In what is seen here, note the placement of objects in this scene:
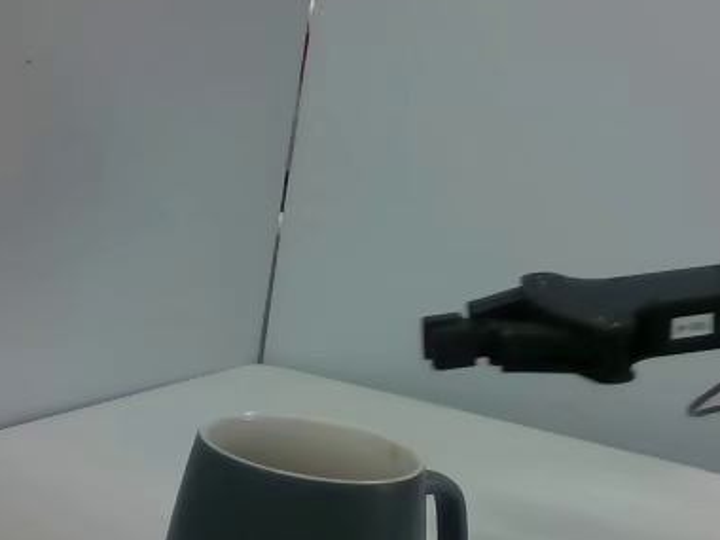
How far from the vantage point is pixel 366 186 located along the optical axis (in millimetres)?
913

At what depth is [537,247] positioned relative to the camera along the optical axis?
2.840 ft

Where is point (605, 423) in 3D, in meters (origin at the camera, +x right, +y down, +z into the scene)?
(0.178, 0.113, 0.861)

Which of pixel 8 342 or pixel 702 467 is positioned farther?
pixel 702 467

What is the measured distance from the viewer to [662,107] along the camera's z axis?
0.827 meters

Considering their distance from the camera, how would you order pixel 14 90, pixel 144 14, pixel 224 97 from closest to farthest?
1. pixel 14 90
2. pixel 144 14
3. pixel 224 97

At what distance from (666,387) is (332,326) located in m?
0.256

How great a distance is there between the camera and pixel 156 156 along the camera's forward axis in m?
0.731

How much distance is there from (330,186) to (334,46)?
0.109 metres

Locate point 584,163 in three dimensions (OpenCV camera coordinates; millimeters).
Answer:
(159, -75, 849)

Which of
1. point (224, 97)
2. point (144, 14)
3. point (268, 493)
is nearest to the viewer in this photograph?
point (268, 493)

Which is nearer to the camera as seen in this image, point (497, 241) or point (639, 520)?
point (639, 520)

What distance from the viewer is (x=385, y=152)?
35.67 inches

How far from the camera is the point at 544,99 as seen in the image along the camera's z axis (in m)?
0.856

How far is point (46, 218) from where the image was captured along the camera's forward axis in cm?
63.9

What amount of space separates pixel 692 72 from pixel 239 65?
30.7cm

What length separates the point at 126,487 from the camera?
58.4 cm

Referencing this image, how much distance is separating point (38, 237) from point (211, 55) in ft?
0.655

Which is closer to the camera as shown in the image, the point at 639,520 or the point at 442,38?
the point at 639,520

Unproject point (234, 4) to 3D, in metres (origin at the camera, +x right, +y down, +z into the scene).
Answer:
(-0.085, -0.179, 0.784)

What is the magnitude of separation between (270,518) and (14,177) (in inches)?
12.65

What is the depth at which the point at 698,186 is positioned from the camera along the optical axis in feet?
2.701

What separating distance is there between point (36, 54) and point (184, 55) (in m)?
0.150
